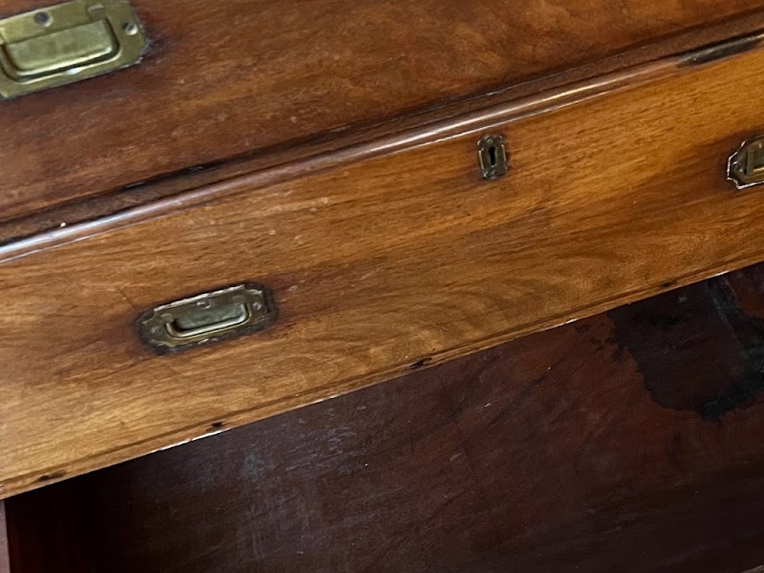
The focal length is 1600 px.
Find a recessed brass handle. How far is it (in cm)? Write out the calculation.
Pixel: (207, 318)
Edges: (138, 334), (274, 301)
Size in the image = sqrt((274 - 138)^2 + (334 - 301)^2) = 140 px
Real size ≈ 9.9 cm
Depth = focal length * real size / size in the image = 1600 * 9.9 / 140 = 113.1 cm
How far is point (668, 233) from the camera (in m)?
1.245
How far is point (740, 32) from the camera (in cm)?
113.7
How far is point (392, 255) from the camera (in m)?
1.155
